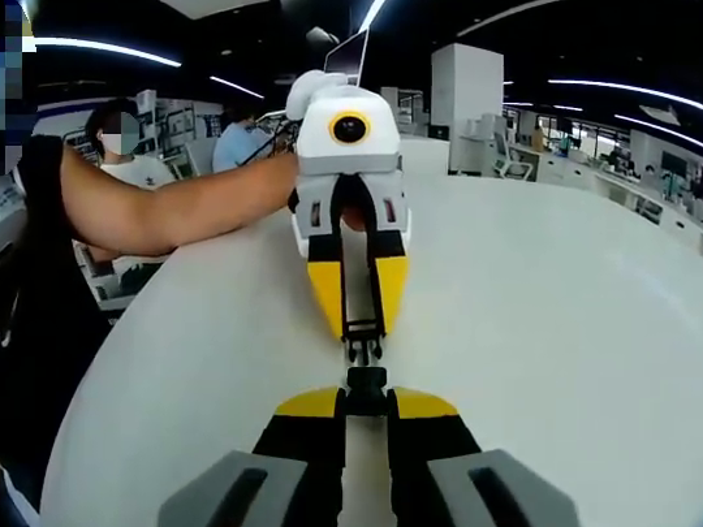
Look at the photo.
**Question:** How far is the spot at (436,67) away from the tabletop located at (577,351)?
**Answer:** 5.64 m

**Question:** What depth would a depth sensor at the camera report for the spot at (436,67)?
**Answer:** 4.05 m

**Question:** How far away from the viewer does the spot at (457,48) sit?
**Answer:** 3.32 m

